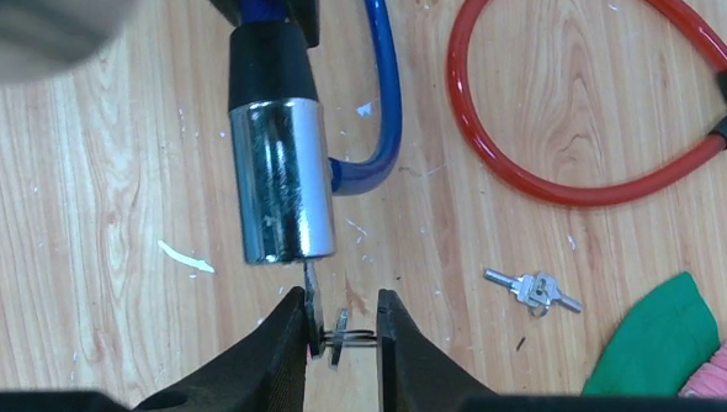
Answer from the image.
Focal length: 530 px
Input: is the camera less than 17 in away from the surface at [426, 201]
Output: Yes
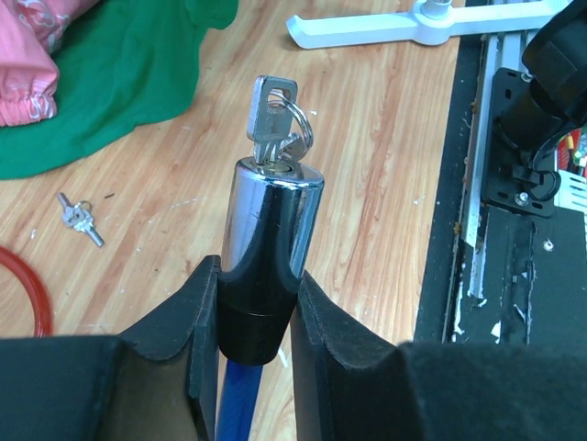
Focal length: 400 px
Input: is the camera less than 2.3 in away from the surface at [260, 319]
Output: No
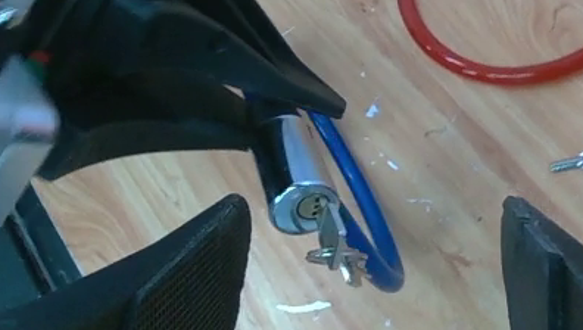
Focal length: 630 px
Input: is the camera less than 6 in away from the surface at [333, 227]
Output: No
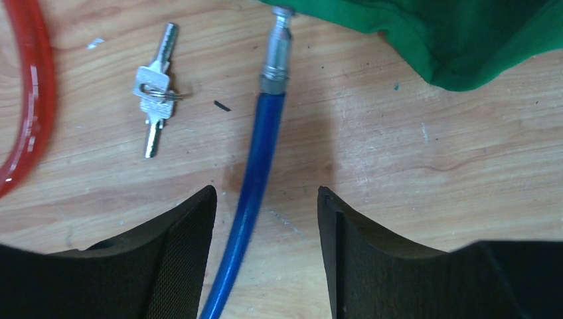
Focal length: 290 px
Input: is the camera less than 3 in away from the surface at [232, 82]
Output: No
